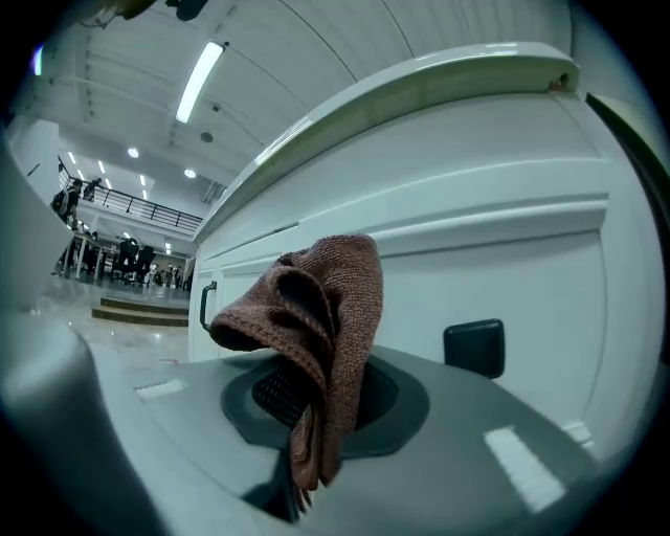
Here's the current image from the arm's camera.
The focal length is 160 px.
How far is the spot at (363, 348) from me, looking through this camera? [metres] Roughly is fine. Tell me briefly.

The spot at (363, 348) sits 0.08 m from the camera.

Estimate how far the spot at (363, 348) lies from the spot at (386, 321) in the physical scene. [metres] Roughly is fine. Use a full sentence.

The spot at (363, 348) lies at a distance from the spot at (386, 321) of about 0.03 m.

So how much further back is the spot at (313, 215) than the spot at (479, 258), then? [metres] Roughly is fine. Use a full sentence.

The depth gap between the spot at (479, 258) and the farther spot at (313, 215) is 0.09 m.

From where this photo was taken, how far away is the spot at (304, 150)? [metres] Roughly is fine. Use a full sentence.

Seen from the camera, the spot at (304, 150) lies at a depth of 0.18 m.

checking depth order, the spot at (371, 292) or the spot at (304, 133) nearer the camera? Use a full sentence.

Between the spot at (371, 292) and the spot at (304, 133), the lens is nearest to the spot at (371, 292).

